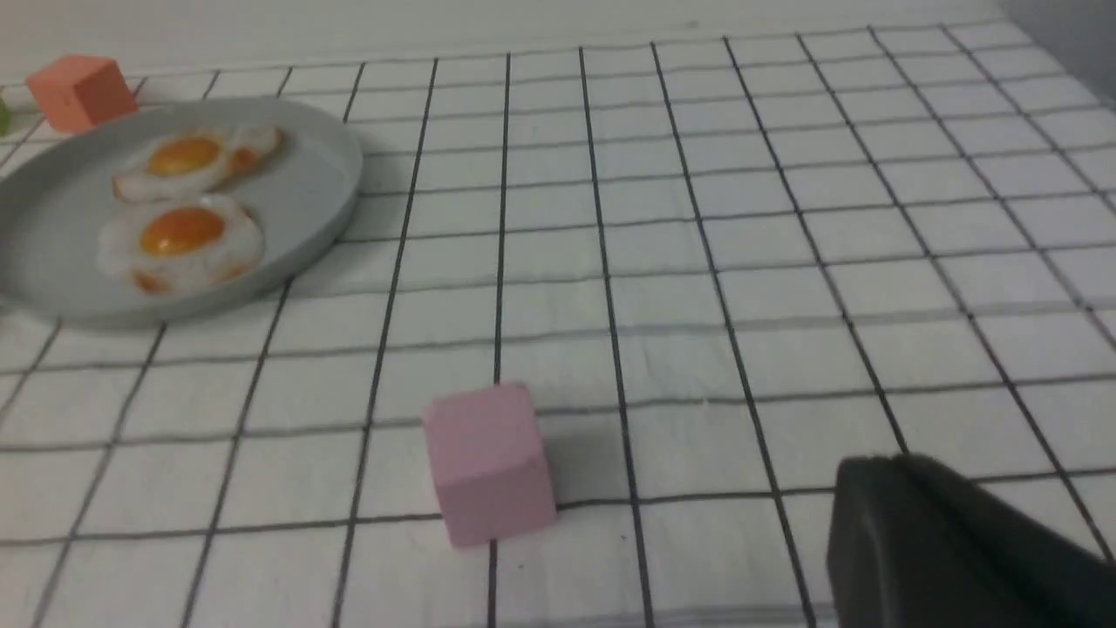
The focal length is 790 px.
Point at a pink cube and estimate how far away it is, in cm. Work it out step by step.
Position in the image: (490, 469)
Edges: (472, 393), (505, 536)
Span in pixels = √((505 − 472)² + (536 − 393)²) = 147 px
Physical span ≈ 4.8 cm
Depth = focal length × physical span ÷ span in pixels = 790 × 4.8 ÷ 147 = 25.8 cm
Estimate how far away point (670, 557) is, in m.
0.251
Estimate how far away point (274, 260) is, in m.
0.345
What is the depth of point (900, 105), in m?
0.456
